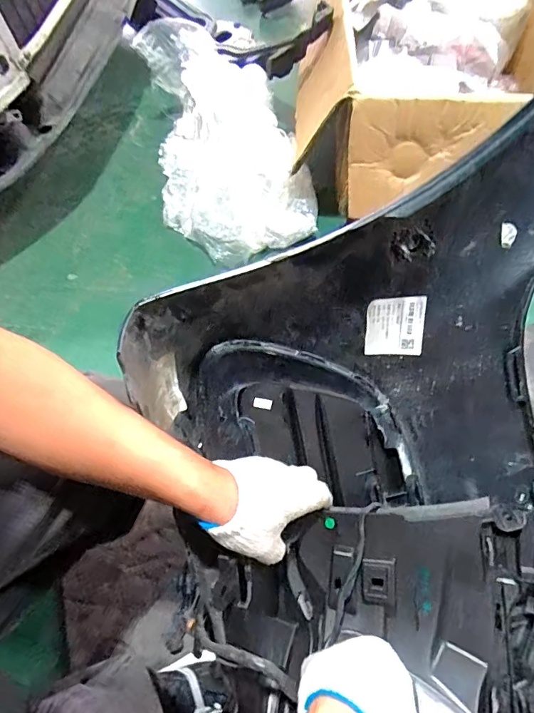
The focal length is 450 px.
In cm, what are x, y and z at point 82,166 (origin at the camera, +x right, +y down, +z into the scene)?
(-52.9, -54.5, 128.6)

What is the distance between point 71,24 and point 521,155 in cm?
117.1

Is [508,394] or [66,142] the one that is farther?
[66,142]

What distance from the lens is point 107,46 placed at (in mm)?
1190

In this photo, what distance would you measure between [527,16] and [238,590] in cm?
141.2

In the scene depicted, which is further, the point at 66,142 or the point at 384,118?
the point at 66,142

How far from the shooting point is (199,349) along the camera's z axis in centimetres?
54.2

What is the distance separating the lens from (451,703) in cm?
42.2

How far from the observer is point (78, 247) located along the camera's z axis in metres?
1.091

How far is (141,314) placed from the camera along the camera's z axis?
469 mm

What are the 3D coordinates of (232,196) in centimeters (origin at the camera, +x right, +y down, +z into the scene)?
(-7.7, -35.7, 99.9)

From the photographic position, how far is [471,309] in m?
0.535

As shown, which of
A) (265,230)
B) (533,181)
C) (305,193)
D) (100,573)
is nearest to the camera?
(533,181)

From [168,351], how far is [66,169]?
104.7 cm

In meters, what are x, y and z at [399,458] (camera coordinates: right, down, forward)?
(0.172, 0.131, 0.579)

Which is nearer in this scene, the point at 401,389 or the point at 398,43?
the point at 401,389

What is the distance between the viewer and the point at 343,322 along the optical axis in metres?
0.560

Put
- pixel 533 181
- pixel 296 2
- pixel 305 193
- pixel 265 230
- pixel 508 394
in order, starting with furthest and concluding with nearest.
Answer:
pixel 296 2
pixel 305 193
pixel 265 230
pixel 508 394
pixel 533 181

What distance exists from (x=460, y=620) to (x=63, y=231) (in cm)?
112.3

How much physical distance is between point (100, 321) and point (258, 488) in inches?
27.07

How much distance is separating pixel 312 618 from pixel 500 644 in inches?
7.37

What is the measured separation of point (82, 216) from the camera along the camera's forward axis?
115.0 cm

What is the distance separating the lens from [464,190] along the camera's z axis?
1.503 feet
